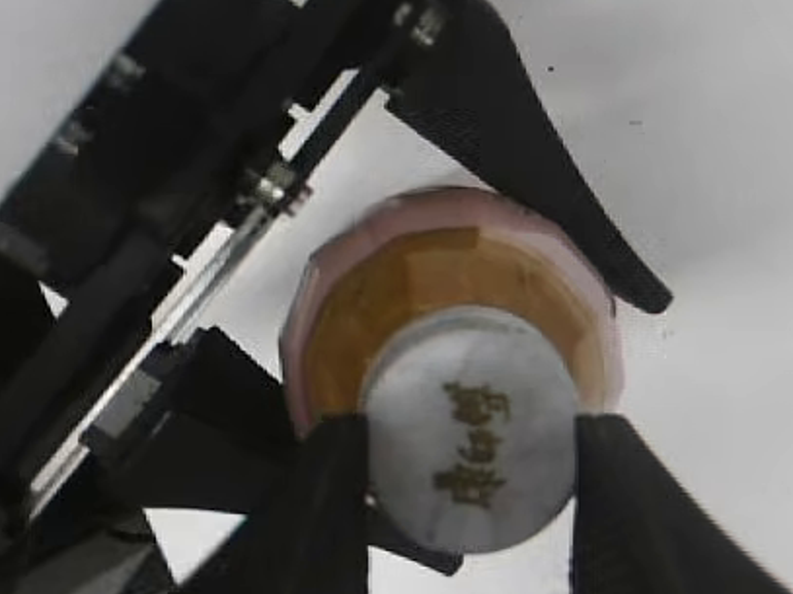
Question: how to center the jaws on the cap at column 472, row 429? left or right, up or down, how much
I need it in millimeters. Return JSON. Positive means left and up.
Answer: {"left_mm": 0, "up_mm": 9}

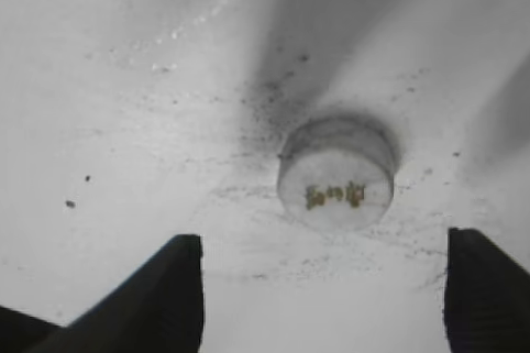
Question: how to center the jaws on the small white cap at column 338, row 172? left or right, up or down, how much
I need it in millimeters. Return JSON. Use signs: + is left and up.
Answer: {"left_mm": -3, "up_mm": 18}

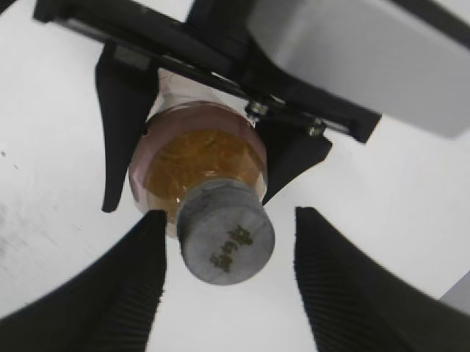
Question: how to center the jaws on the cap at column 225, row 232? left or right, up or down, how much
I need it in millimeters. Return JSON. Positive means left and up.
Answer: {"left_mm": 2, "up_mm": 12}

